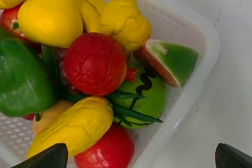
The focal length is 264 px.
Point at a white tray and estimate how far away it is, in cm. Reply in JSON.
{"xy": [194, 26], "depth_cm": 27.7}
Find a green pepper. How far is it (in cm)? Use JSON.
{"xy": [16, 76], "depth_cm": 28.7}
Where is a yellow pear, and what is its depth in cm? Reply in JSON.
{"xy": [53, 12], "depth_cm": 29.8}
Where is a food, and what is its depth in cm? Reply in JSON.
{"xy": [95, 62], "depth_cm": 25.8}
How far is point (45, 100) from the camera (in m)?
0.303
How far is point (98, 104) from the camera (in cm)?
28.1
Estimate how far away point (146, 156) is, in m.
0.281
